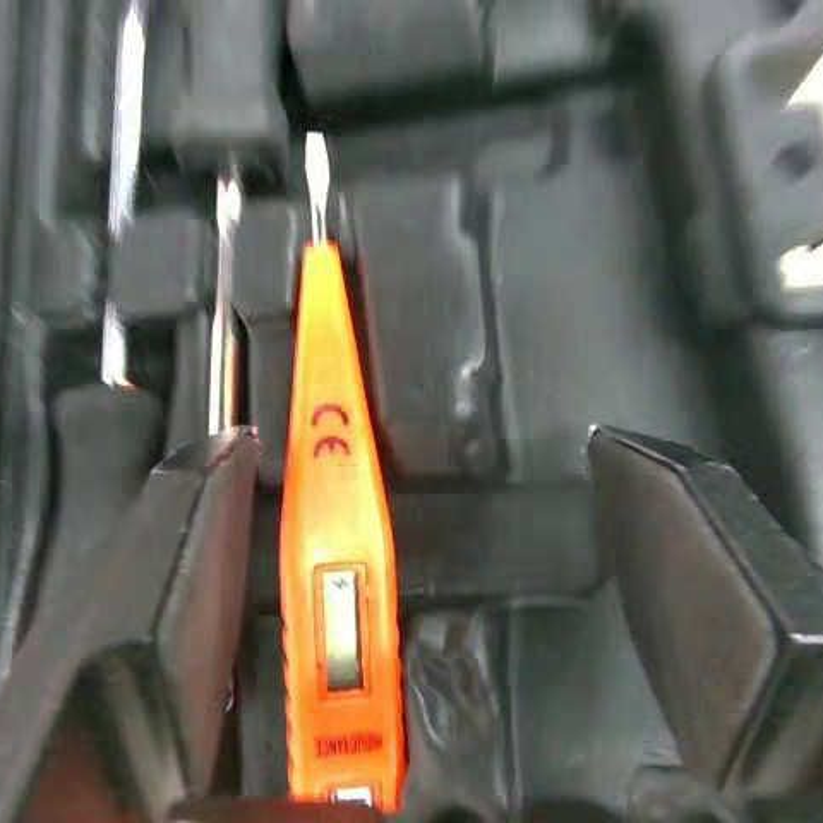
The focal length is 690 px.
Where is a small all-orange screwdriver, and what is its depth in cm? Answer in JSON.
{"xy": [330, 600], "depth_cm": 9.9}
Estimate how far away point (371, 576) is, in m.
0.100
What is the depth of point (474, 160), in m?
0.127
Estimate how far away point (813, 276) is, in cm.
9.8
